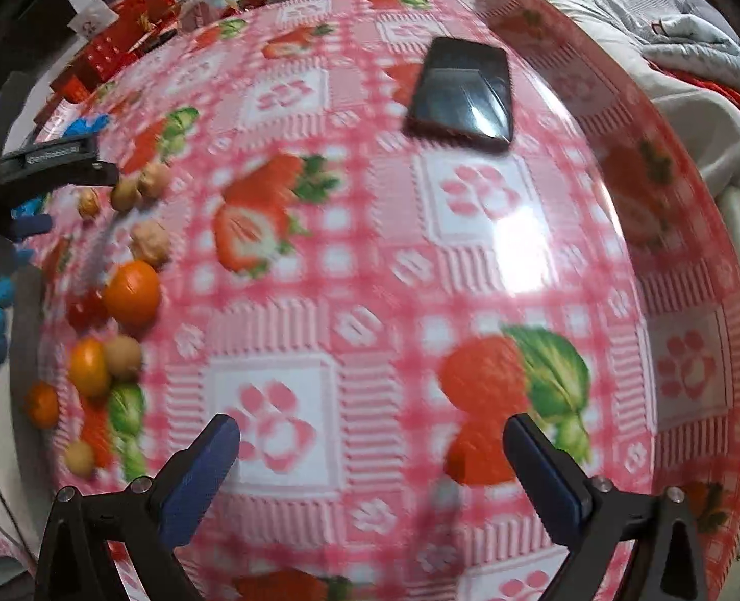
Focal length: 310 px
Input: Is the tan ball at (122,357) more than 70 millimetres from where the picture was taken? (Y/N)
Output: Y
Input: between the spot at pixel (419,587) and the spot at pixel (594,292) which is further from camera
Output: The spot at pixel (594,292), I'd say.
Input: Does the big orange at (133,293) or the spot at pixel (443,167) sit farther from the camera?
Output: The spot at pixel (443,167) sits farther back.
